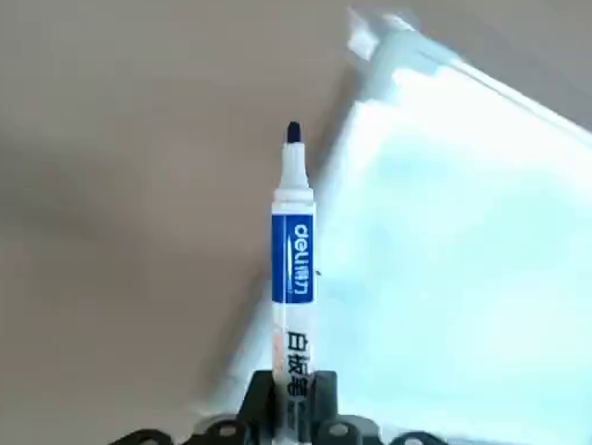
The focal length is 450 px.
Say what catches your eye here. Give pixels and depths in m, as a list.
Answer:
- slim white blue-banded marker (293, 266): 0.138 m

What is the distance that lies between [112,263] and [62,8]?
0.14 m

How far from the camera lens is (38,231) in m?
0.26

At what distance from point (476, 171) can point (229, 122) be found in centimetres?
16.4

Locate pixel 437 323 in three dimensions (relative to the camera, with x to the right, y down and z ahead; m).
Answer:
(0.114, 0.081, 0.350)

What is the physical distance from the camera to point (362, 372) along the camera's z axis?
35.1 centimetres

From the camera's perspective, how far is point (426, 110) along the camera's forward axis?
0.887 ft

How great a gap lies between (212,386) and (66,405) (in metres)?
0.10

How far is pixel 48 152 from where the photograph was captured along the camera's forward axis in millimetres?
244

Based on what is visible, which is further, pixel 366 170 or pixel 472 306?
pixel 472 306

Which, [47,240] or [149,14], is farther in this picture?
[47,240]

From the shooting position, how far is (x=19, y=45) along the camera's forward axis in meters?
0.22

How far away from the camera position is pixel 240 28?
0.783 ft

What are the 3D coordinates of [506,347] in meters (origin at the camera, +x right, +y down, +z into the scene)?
(0.190, 0.113, 0.387)

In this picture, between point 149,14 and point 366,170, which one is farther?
point 366,170

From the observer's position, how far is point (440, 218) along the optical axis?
0.31 metres

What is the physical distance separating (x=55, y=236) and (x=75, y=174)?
4.0cm

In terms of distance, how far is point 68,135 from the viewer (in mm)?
242
